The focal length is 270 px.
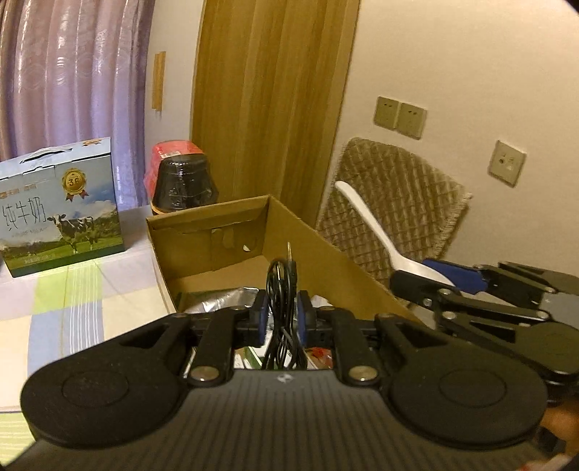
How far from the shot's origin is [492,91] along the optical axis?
16.96 inches

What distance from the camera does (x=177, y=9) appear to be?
1.869 ft

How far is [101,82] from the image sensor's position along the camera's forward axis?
883 millimetres

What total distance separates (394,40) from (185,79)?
0.592 m

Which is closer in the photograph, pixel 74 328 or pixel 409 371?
pixel 409 371

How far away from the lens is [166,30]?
2.224ft

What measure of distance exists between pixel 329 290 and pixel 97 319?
35.3 centimetres

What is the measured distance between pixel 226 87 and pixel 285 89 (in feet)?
0.580

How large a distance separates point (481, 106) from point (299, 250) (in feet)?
1.833

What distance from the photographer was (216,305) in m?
0.343

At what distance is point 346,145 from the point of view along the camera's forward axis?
30.75 inches

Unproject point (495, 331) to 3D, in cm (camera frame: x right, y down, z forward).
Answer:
(9.8, 4.7, 9.1)

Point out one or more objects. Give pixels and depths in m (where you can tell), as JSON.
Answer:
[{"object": "spoon", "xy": [368, 217]}, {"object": "blue milk carton", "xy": [62, 205], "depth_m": 0.336}, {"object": "wrapped black bowl", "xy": [185, 184], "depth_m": 0.421}, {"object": "silvery packet", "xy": [218, 301]}, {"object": "checked tablecloth", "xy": [73, 290], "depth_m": 0.346}, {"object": "coiled black cable", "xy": [281, 290]}]

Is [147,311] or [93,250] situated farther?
[93,250]

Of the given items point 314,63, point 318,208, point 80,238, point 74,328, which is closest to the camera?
point 74,328

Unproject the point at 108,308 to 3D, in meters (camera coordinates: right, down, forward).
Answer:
(-0.273, 0.121, 0.342)

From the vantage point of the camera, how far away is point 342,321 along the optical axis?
93 millimetres

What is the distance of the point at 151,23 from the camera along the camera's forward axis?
866 mm
